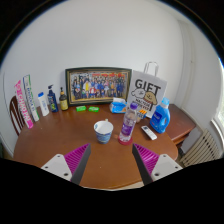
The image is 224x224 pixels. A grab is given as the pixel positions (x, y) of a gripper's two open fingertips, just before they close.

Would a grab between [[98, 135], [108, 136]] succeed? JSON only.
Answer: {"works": false, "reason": "too_narrow"}

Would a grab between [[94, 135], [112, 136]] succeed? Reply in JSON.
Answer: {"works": true}

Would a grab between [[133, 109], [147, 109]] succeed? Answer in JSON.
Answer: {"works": false, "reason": "finger_hits_object"}

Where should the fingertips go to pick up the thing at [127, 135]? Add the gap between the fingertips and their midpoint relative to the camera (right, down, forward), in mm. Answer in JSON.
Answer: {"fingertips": [[125, 109], [139, 111]], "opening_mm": 62, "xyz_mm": [87, -5, 377]}

